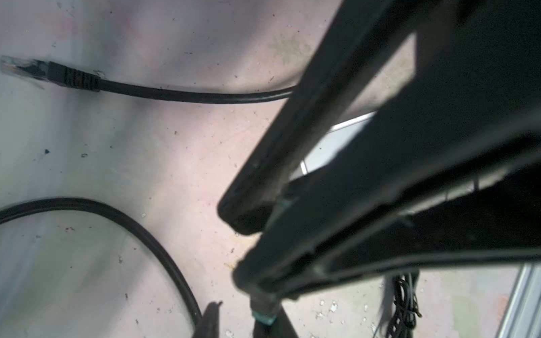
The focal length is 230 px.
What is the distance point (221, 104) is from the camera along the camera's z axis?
157 mm

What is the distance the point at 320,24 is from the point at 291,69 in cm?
4.4

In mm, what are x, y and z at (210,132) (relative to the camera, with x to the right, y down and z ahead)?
(-43, -23, 154)

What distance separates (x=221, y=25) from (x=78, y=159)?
124 mm

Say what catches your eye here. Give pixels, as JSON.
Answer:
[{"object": "black Ethernet cable", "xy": [189, 95]}]

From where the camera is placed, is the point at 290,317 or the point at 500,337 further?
the point at 500,337

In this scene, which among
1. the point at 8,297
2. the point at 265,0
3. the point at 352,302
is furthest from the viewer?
the point at 352,302

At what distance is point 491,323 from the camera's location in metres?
0.264

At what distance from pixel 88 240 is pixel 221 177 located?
89 millimetres

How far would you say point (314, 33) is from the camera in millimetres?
187

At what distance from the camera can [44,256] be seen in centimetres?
11.5

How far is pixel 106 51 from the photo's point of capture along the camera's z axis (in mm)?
131

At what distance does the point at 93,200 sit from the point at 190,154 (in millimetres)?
64

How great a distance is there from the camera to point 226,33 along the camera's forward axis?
0.524 feet

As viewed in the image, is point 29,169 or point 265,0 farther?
point 265,0

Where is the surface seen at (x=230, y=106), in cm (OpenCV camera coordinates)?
(-2.9, -4.1, 16.0)

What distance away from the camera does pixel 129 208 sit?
13.3 cm

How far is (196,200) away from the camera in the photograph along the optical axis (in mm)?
149
